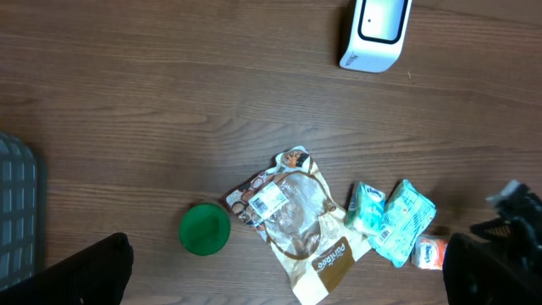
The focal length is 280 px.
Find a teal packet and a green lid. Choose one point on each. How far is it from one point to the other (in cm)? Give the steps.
Teal packet: pixel (366, 207), depth ≈ 43.1 cm
Green lid: pixel (204, 228), depth ≈ 35.6 cm
Offset across the image ≈ 23.5 cm
Depth offset = 43.1 - 35.6 = 7.5 cm
Total distance = √(offset across the image² + depth offset²) = √(23.5² + 7.5²) = 24.7 cm
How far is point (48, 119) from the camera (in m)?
0.417
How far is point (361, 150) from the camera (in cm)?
48.1
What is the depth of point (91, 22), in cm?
43.9
